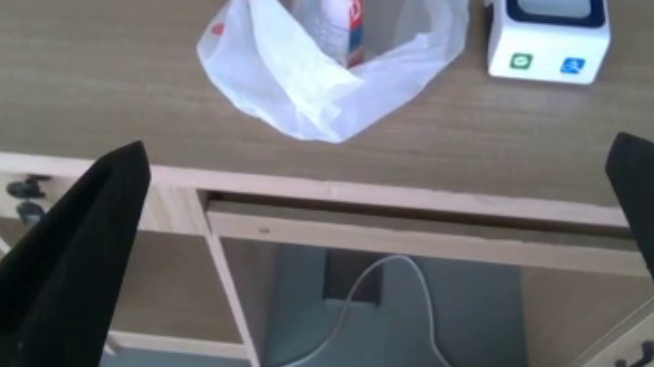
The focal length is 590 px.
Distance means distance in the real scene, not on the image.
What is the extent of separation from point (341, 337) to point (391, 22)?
695mm

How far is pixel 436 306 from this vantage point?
1141 millimetres

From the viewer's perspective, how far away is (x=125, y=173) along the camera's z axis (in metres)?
0.115

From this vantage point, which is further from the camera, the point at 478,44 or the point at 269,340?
the point at 269,340

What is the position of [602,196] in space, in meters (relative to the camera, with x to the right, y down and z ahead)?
(0.214, 0.011, 0.471)

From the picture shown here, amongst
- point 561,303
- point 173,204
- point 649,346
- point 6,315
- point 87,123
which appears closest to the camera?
point 6,315

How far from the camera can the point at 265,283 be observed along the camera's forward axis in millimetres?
1016

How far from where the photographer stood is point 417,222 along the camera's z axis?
56.5 cm

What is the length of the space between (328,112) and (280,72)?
4.7cm

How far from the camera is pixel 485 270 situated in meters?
1.186

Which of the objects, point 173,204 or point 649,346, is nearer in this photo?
point 173,204

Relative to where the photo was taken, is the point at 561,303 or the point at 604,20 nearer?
the point at 604,20

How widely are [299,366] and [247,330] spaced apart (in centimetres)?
22.1

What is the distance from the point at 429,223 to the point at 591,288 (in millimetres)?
390

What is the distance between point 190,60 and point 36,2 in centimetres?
17.5

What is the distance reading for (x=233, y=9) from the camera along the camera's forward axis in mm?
499

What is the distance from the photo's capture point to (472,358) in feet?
3.577

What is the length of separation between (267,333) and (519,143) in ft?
2.419

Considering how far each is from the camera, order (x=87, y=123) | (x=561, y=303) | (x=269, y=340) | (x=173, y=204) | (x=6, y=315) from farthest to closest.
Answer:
1. (x=269, y=340)
2. (x=561, y=303)
3. (x=173, y=204)
4. (x=87, y=123)
5. (x=6, y=315)

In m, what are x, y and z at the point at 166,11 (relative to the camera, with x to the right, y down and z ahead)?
(-0.155, -0.164, 0.572)

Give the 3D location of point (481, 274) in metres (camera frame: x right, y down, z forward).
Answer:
(0.302, 0.180, 1.183)

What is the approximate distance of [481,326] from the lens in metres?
1.123

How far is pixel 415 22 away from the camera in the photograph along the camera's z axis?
1.804 feet
